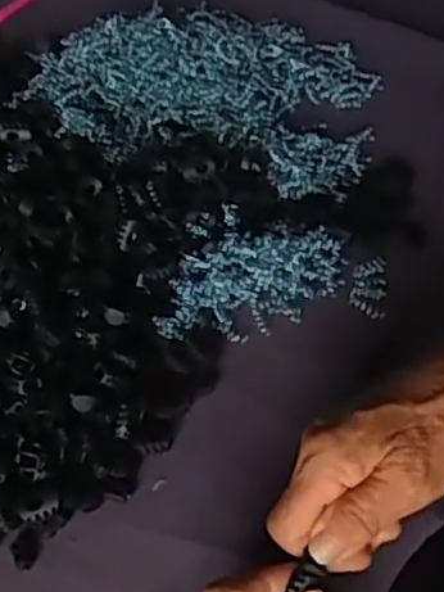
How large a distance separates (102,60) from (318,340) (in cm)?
28.3

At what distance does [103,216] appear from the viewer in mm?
482

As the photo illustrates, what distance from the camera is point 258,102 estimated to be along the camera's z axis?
58.1 cm

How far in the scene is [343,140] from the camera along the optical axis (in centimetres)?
57.0

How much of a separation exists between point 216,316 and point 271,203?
0.316ft

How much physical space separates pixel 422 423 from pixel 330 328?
15.0 cm

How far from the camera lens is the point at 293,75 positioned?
24.22 inches

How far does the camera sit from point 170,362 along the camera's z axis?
45.0 centimetres

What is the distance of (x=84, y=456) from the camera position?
0.399m

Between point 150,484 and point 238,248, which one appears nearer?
point 150,484

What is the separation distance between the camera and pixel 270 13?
2.174ft

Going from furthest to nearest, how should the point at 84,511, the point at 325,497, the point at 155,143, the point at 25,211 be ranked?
the point at 155,143
the point at 25,211
the point at 84,511
the point at 325,497

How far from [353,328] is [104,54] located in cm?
29.2

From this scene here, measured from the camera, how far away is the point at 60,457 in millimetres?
396

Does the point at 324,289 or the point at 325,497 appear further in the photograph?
the point at 324,289

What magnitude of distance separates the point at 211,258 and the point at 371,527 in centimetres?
20.7

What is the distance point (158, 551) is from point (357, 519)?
0.371 feet

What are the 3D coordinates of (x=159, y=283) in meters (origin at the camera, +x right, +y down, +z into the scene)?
(-0.039, -0.008, 0.482)

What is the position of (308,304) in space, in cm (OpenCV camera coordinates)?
(5.3, 0.6, 48.8)

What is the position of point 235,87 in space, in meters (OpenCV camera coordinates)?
(0.010, -0.157, 0.586)

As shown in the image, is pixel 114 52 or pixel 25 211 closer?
pixel 25 211

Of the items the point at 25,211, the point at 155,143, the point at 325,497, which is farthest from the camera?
the point at 155,143

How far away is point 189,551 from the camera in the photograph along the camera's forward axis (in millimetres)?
392
